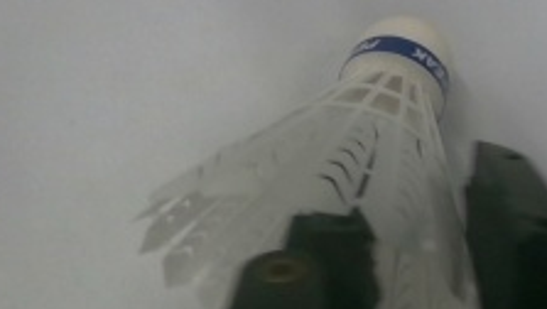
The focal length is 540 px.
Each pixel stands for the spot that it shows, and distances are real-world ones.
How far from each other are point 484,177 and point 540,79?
7.2cm

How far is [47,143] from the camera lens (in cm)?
14.5

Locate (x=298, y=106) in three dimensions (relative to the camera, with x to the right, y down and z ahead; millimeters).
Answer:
(7, -13, 143)

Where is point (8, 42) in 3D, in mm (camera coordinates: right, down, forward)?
(-68, -29, 154)

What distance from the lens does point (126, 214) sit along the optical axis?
0.453ft

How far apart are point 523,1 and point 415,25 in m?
0.051

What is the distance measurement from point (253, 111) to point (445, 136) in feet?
0.169

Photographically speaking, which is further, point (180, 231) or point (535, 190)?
point (180, 231)

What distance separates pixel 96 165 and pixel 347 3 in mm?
80

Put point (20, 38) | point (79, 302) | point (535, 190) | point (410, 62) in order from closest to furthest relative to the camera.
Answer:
point (535, 190), point (410, 62), point (79, 302), point (20, 38)

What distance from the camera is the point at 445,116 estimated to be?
140 mm

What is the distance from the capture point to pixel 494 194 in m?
0.080

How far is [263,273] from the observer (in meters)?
0.070

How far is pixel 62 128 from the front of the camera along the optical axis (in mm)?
146

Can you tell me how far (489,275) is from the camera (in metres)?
0.076

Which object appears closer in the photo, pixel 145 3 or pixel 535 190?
pixel 535 190

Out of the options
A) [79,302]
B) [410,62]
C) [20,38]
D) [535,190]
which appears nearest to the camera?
[535,190]

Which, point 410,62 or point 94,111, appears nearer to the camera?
point 410,62

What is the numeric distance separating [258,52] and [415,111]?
0.062 metres

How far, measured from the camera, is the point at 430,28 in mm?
124

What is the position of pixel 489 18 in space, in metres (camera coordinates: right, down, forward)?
(0.063, -0.040, 0.148)

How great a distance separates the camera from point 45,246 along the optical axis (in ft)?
0.450

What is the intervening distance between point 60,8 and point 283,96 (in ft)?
0.214
